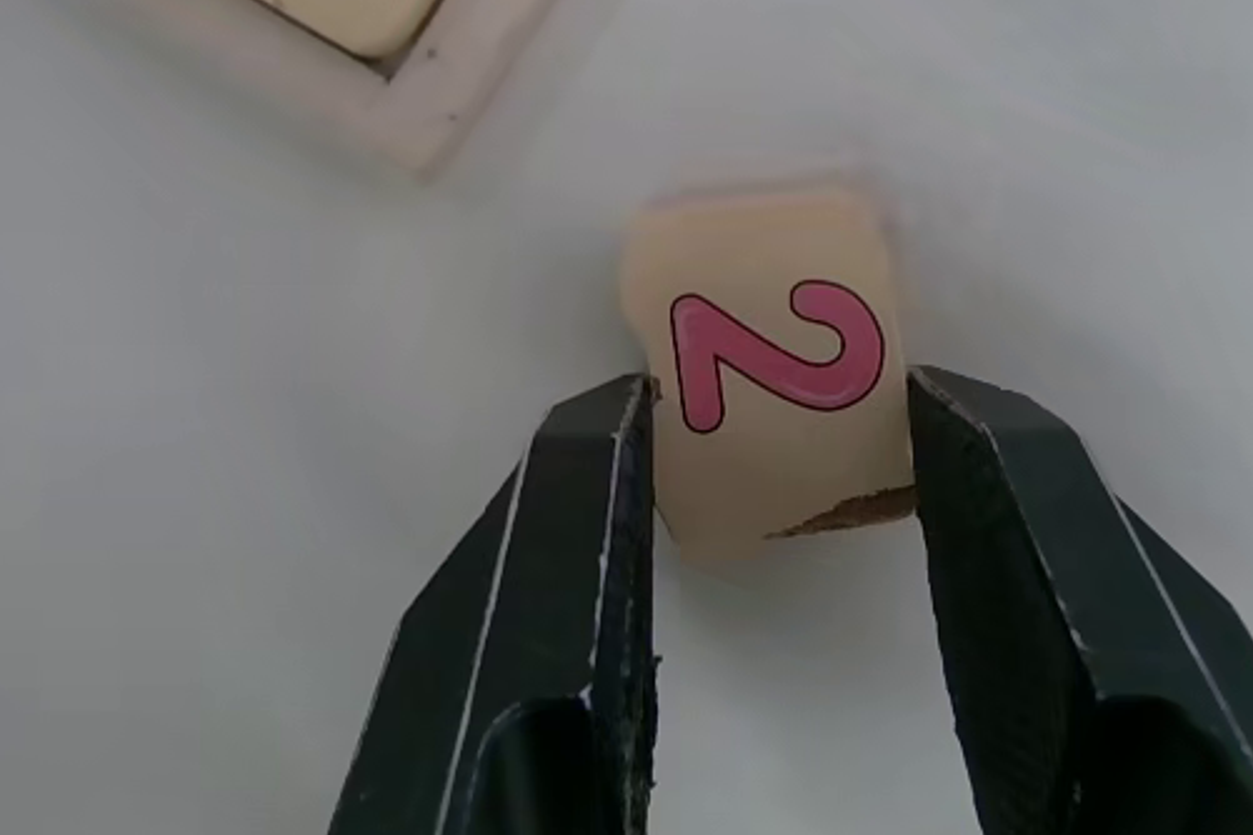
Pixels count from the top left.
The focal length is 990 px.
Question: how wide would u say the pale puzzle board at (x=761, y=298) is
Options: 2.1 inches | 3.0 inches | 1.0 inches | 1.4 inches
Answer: 1.0 inches

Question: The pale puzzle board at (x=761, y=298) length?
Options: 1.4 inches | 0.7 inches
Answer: 1.4 inches

